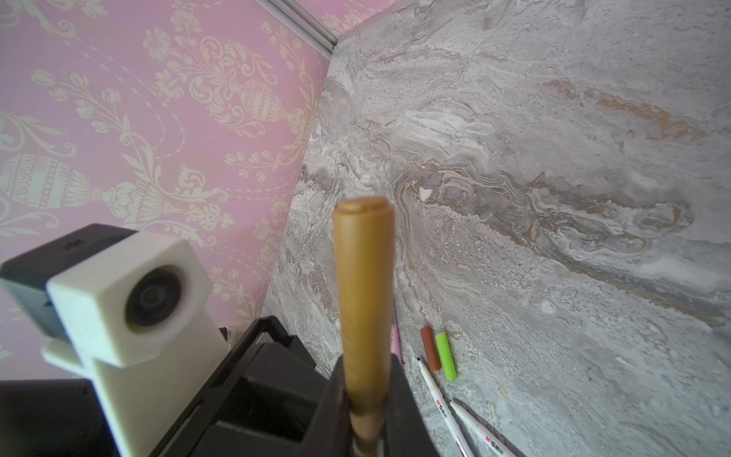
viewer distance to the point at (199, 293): 10 cm
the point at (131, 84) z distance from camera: 46 cm
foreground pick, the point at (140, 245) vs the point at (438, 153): The point at (140, 245)
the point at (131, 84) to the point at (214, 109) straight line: 13 cm
